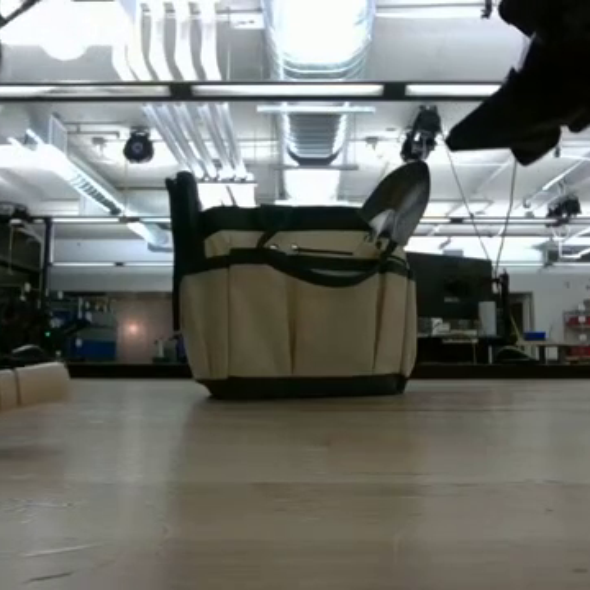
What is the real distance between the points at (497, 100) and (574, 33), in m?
0.057
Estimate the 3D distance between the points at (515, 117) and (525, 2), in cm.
9.2
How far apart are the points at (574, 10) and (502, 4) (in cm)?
6.1
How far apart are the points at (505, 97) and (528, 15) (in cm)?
8.0
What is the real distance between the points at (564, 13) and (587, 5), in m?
0.016
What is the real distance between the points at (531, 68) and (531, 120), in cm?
3.3
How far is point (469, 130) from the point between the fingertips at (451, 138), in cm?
1.5
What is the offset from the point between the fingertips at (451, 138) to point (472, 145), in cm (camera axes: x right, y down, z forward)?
1.6, 0.3, 0.4
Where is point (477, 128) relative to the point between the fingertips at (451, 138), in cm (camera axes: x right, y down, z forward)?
1.3, -0.3, -1.3
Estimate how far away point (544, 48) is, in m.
0.329
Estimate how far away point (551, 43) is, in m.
0.324
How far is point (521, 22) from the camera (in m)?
0.385
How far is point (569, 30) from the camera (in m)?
0.346
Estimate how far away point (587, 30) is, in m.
0.317
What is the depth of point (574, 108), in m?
0.330
